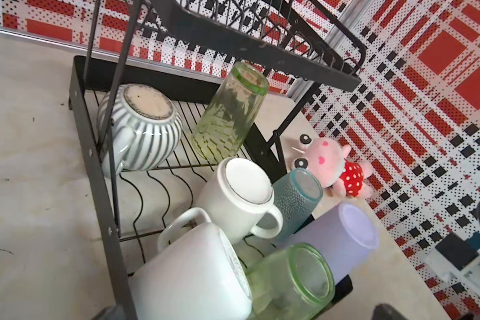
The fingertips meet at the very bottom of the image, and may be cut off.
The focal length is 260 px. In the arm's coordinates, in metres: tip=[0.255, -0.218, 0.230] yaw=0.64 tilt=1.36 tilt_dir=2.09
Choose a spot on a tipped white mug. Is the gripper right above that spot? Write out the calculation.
Tipped white mug: pixel (191, 295)
Going straight down, the gripper lands: below the image
Error right in the image ≈ 0.017 m
Error up in the image ≈ 0.061 m
Image right, in the arm's axes = (cos(yaw), sin(yaw)) = (cos(0.64), sin(0.64)) = (0.802, 0.597)
Image up, in the arm's axes = (-sin(yaw), cos(yaw)) = (-0.597, 0.802)
Move = error right · image right + error up · image up = 0.017 · (0.802, 0.597) + 0.061 · (-0.597, 0.802) = (-0.023, 0.059) m
Goal = tip + move = (0.255, -0.218) + (-0.023, 0.059) = (0.232, -0.159) m
Distance to move = √((-0.023)² + 0.059²) = 0.063 m
Lined up (within 0.02 m)? 0.063 ≥ 0.02, so no
